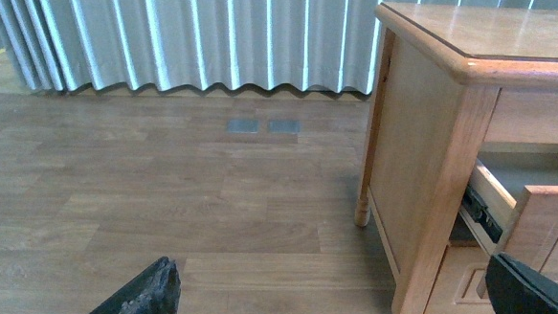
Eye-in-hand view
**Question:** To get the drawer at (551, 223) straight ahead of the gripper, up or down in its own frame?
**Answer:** down

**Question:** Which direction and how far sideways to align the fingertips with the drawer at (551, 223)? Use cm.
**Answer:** right 23.7

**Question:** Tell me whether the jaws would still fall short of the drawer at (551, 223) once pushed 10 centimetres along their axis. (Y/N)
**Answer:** Y

